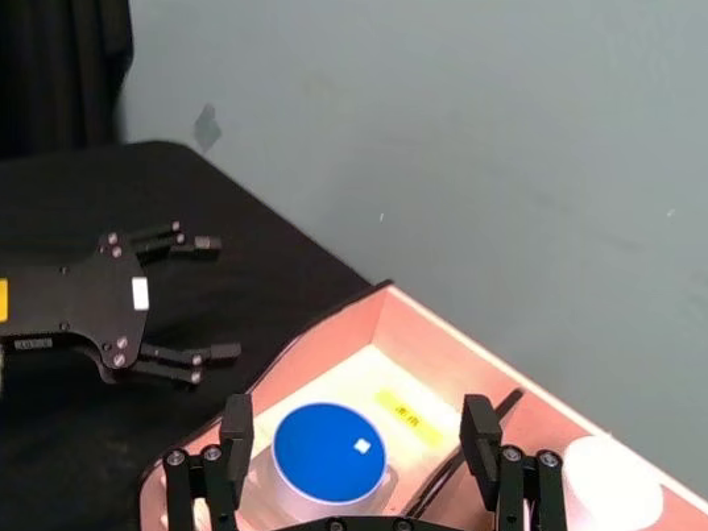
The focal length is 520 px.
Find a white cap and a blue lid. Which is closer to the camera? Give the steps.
White cap: pixel (608, 496), depth ≈ 18.4 cm
Blue lid: pixel (327, 448), depth ≈ 23.6 cm
Compare the depths: 18.4 < 23.6
Closer to the camera: white cap
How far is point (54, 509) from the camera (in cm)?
32.4
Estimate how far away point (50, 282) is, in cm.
28.7
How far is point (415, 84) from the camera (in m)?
0.49
